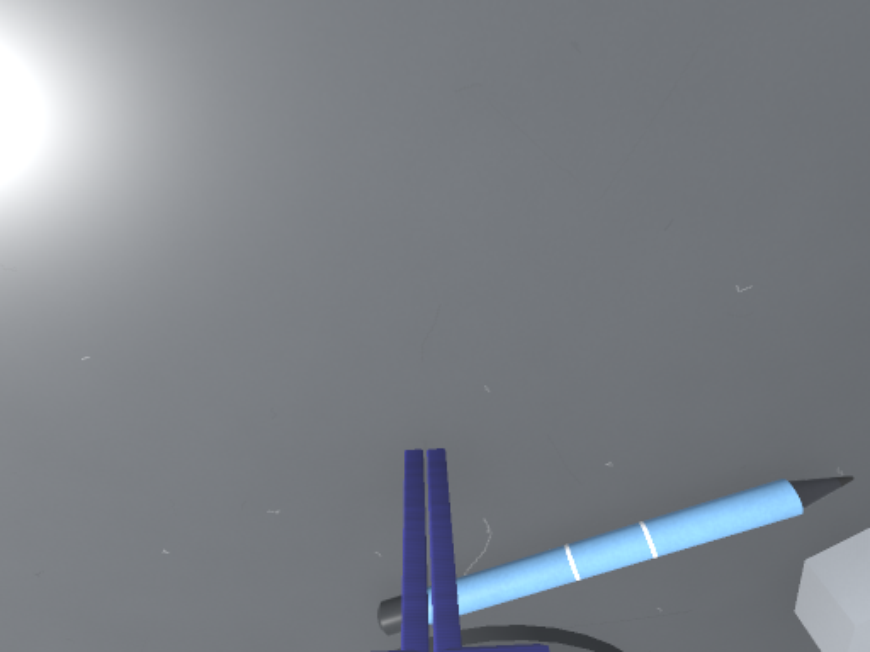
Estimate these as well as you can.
how far sideways is the pen from the tool tip
[cm]
Answer:
4.2cm right
What is the distance between the camera and the pen (cm)?
Answer:
11.8cm
